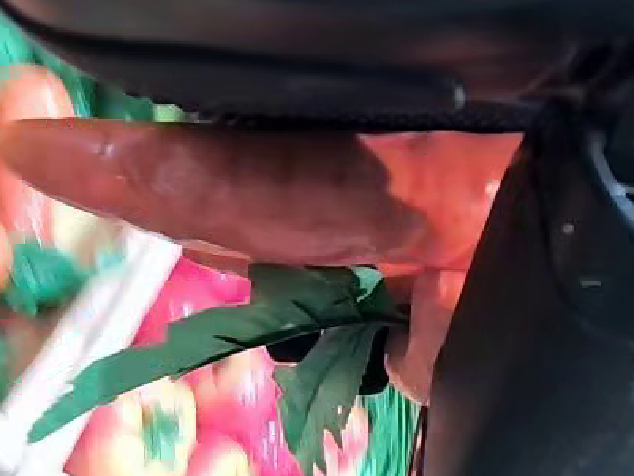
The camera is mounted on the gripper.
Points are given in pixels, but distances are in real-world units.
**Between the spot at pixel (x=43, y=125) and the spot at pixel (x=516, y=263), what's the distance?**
about 86 mm

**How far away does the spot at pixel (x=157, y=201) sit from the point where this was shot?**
about 90 mm

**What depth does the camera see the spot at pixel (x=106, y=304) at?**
about 271 mm

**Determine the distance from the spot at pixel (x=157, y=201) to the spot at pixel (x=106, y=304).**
about 202 mm

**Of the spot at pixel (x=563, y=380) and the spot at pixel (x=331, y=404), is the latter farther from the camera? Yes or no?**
yes

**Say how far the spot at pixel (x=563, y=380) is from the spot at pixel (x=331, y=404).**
about 68 mm

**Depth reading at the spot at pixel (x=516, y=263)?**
about 58 mm

